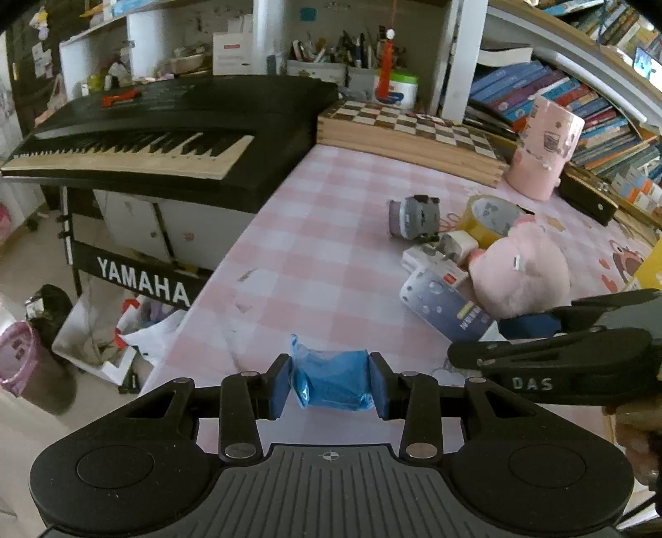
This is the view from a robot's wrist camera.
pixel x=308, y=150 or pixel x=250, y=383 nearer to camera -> pixel x=250, y=383
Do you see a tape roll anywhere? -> yes
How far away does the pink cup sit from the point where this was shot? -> 14.2 inches
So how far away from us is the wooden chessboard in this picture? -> 16.2 inches
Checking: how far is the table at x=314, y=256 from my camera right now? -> 10.8 inches
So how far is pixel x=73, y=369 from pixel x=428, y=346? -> 50.0 inches
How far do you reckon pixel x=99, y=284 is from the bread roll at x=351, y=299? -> not in the image
